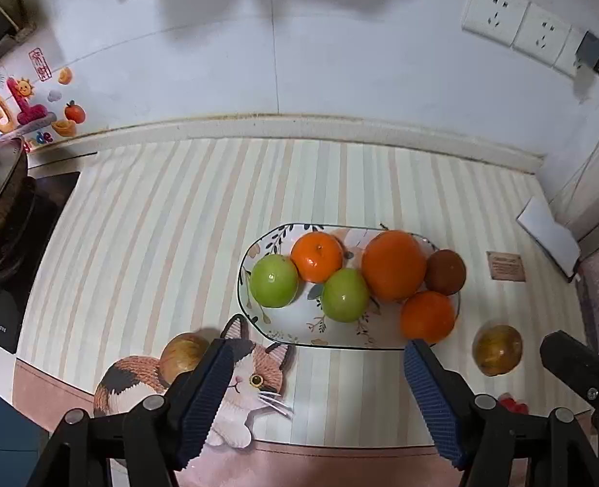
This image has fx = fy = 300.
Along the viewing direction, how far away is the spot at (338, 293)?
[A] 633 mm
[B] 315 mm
B
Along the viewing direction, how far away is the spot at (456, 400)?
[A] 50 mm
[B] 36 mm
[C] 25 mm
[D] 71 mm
D
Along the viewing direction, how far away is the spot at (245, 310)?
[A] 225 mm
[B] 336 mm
B
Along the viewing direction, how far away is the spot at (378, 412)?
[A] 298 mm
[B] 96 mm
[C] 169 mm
A
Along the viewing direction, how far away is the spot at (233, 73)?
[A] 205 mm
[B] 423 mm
B
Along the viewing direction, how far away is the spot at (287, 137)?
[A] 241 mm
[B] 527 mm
B
